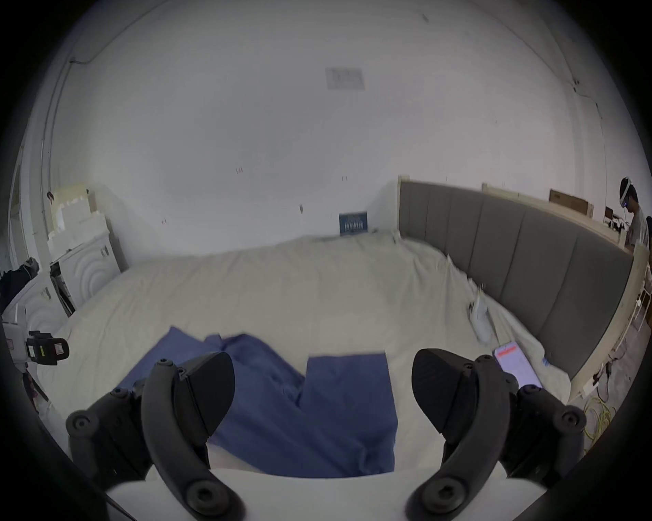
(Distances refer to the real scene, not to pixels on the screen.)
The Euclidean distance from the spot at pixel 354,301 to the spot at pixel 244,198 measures 35.7 inches.
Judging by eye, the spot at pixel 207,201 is 40.6 inches from the camera.
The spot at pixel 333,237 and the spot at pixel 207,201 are 32.3 inches apart.
